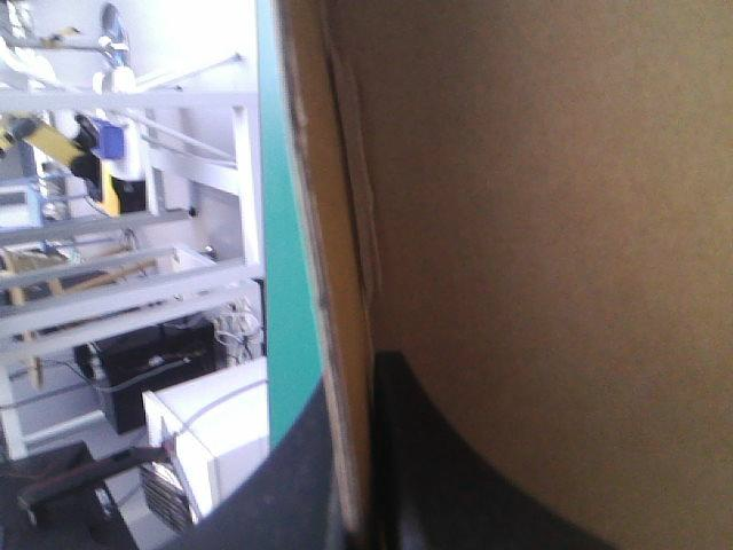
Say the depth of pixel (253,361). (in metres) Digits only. 2.14
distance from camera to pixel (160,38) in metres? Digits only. 2.81
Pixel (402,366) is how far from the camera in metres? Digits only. 0.11
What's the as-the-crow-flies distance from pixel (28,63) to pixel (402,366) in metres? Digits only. 2.24
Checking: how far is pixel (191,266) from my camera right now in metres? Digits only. 2.79
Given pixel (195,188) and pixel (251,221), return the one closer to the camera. pixel (251,221)
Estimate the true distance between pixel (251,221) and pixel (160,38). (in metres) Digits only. 1.31
